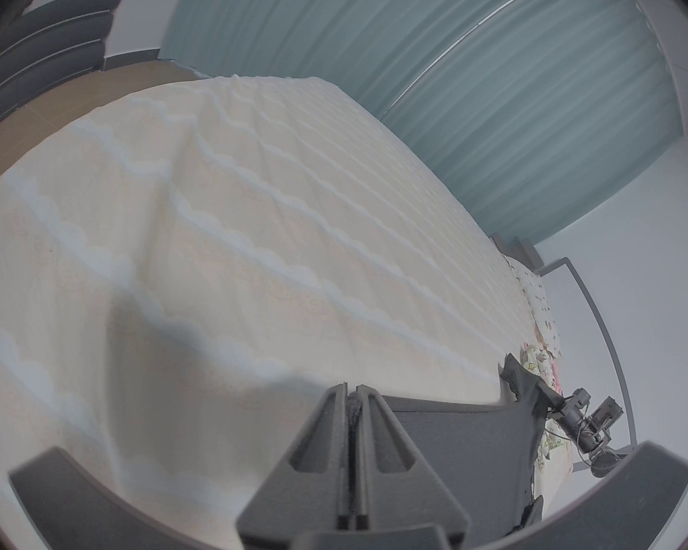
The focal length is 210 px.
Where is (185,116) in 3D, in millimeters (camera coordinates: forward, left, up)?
(162, 166, 166)

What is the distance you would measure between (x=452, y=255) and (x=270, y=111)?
0.457m

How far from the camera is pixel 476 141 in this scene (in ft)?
3.551

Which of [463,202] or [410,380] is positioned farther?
[463,202]

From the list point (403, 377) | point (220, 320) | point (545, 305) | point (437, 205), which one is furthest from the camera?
point (545, 305)

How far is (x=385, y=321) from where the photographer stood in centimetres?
20.2

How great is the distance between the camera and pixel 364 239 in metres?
0.254

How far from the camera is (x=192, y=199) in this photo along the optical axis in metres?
0.142

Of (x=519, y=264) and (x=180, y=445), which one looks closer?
(x=180, y=445)

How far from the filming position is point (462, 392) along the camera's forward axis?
22.7 centimetres

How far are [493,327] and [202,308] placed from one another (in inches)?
21.41

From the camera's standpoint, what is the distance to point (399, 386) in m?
0.172

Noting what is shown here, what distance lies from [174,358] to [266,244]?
0.345ft

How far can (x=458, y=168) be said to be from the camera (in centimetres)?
123.7

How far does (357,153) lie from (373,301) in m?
0.345

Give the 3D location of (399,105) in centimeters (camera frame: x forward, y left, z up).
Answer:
(102.3, -31.6, 98.9)

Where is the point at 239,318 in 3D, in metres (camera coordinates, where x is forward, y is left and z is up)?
(0.126, 0.066, -0.027)

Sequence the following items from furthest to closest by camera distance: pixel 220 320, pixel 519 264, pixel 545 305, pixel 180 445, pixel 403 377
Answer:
1. pixel 519 264
2. pixel 545 305
3. pixel 403 377
4. pixel 220 320
5. pixel 180 445

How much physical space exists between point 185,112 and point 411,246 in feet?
1.133

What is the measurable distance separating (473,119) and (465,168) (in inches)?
13.11

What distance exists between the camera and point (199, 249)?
0.425 feet

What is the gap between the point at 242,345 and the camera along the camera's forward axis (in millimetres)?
118

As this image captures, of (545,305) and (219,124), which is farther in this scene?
(545,305)
